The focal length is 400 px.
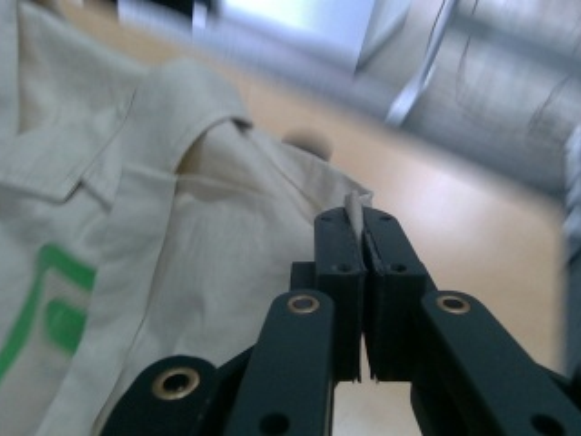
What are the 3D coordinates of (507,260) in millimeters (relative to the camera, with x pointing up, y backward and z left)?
(-36, -316, -181)

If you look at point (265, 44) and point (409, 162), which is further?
point (265, 44)

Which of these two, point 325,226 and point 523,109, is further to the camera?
point 523,109

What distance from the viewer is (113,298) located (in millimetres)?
245

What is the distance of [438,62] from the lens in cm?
195.3

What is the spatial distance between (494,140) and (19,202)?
5.666 feet

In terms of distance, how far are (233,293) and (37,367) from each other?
110mm

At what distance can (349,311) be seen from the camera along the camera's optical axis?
0.267 feet

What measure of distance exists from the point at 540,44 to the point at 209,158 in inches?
75.33

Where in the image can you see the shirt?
(117, 218)

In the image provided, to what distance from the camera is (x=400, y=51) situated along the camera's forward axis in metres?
1.953

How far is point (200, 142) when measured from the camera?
0.266 meters

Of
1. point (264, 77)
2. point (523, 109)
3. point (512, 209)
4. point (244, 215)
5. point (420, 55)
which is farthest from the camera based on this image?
point (420, 55)

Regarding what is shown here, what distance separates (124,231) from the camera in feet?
0.854

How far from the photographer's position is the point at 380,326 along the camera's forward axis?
8.1 cm

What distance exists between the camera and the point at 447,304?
2.90 inches

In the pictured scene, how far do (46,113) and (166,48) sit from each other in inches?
6.90

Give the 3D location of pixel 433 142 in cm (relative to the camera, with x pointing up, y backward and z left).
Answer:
(30.3, -155.1, -57.4)
